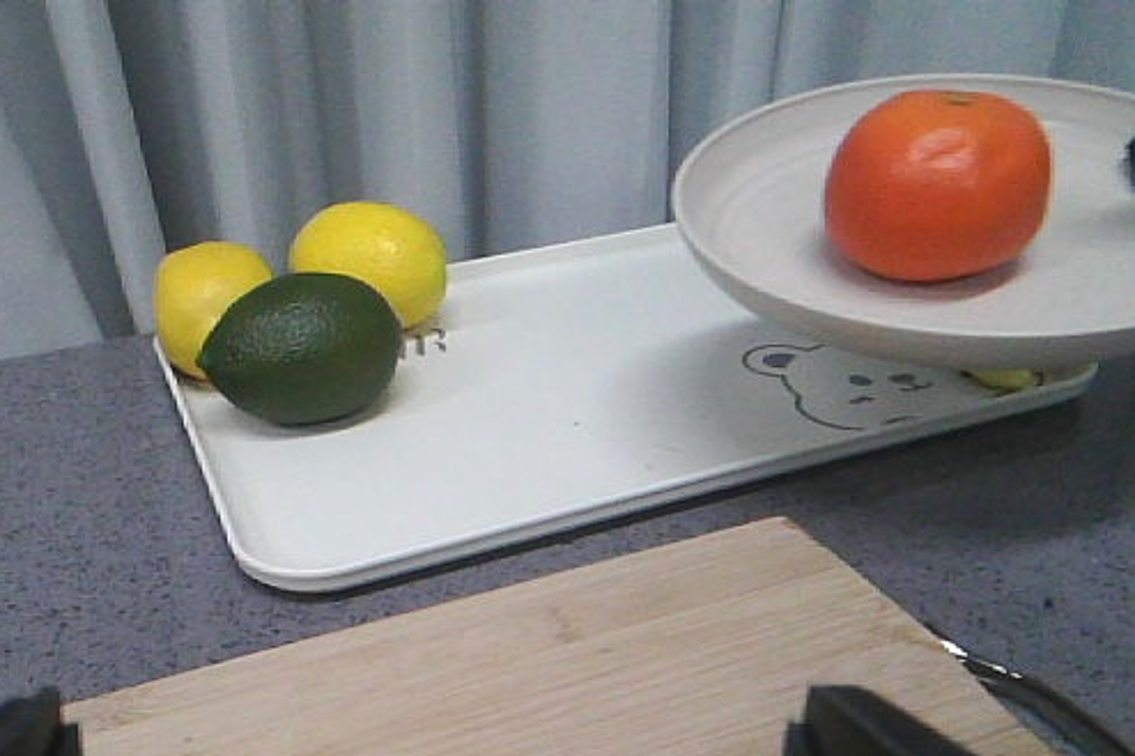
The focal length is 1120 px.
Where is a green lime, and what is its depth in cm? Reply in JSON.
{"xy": [302, 350], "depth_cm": 46.0}
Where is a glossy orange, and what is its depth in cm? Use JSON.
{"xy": [940, 173], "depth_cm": 36.9}
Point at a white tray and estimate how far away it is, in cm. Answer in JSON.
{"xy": [589, 384], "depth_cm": 51.8}
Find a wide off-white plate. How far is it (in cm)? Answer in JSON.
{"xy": [1078, 299], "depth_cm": 37.7}
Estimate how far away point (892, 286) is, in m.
0.399
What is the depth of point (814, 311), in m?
0.355
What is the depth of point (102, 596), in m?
0.403
